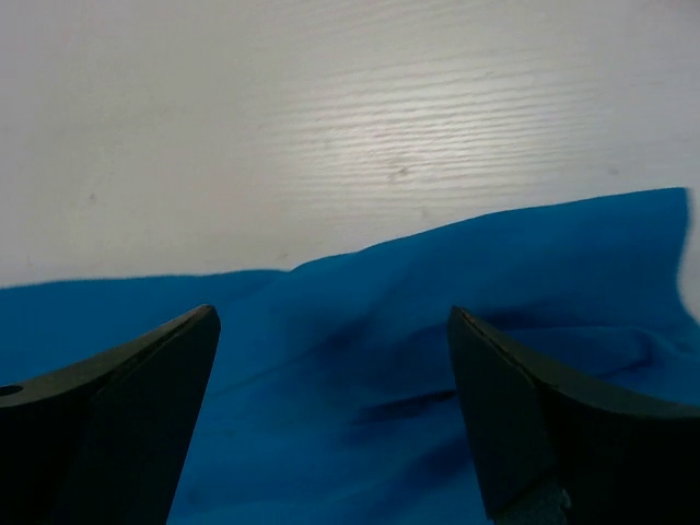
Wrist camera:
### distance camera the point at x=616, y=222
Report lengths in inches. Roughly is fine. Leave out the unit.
7

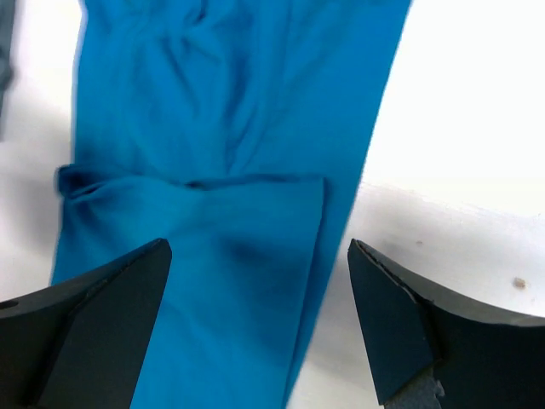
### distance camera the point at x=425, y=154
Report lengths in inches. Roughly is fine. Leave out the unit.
8

